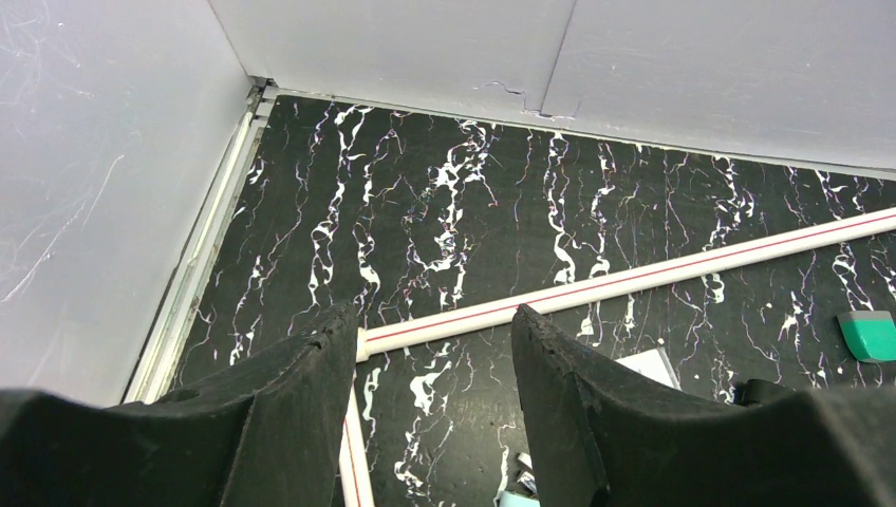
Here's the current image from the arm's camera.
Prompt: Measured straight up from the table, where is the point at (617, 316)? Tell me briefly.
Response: Its height is 0.0 centimetres.

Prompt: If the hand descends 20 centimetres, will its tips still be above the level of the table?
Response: yes

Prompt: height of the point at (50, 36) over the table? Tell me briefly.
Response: Its height is 22.1 centimetres.

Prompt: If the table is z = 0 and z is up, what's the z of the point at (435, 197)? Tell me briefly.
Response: It's 0.0 centimetres up.

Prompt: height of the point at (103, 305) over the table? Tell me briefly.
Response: It's 4.2 centimetres up.

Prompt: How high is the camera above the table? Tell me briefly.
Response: The camera is at 48.1 centimetres.

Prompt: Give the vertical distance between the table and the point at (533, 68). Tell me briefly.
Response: It's 7.4 centimetres up.

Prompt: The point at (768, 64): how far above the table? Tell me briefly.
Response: It's 12.1 centimetres up.

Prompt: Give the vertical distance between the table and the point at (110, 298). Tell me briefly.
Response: It's 3.8 centimetres up.

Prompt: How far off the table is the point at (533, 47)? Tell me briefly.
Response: Its height is 10.2 centimetres.

